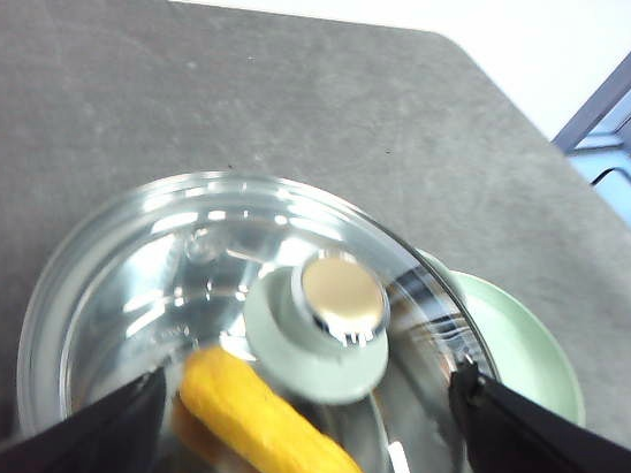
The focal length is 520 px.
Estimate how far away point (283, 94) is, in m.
0.66
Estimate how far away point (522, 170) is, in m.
0.79
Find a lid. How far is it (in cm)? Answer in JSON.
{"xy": [152, 282], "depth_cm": 30.4}
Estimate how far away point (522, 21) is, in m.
1.06
